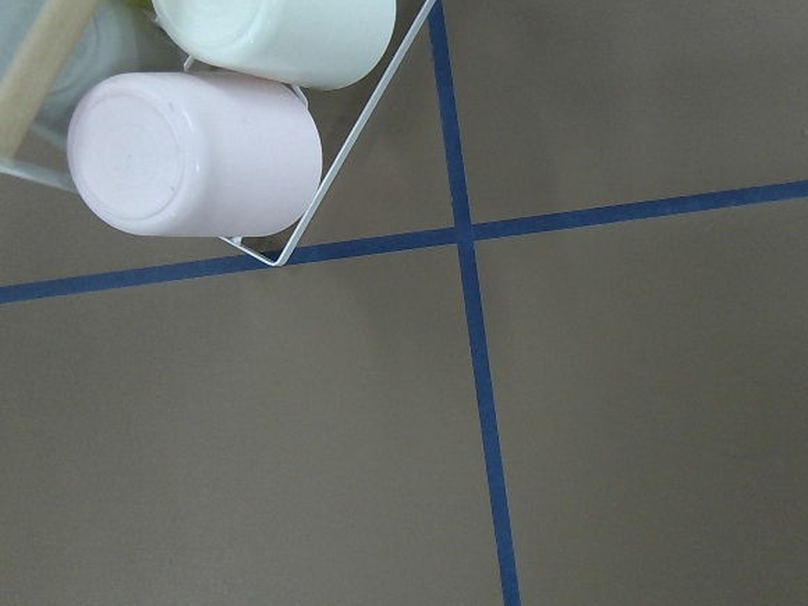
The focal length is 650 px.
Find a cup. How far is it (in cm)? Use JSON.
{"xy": [209, 155], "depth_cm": 23.1}
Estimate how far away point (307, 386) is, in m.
0.39
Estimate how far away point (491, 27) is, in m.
0.38
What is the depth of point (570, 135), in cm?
38.4
